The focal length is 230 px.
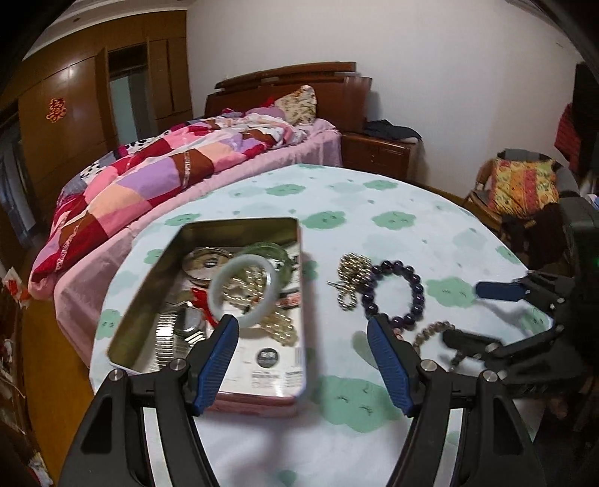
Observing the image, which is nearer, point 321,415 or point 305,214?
point 321,415

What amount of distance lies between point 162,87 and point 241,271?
11.603ft

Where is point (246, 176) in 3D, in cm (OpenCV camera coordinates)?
(-25.9, -38.0, 100.4)

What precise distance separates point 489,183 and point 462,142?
0.68 m

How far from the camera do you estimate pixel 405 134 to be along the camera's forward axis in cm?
137.5

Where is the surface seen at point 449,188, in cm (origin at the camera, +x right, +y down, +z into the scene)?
(122.8, -57.9, 156.7)

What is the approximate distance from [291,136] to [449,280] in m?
1.30

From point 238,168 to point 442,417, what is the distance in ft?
3.67

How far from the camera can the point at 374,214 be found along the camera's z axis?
13.34 inches

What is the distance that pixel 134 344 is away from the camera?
0.503ft

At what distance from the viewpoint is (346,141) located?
1514mm

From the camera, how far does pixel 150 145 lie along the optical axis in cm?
92.4

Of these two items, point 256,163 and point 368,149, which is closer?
point 256,163

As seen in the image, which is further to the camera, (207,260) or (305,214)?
(305,214)

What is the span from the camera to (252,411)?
0.13 meters

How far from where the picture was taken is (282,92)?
1663 millimetres

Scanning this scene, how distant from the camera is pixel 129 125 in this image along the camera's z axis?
2.44 m

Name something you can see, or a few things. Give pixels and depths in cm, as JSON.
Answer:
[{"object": "counter", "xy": [393, 210], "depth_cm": 34.6}]
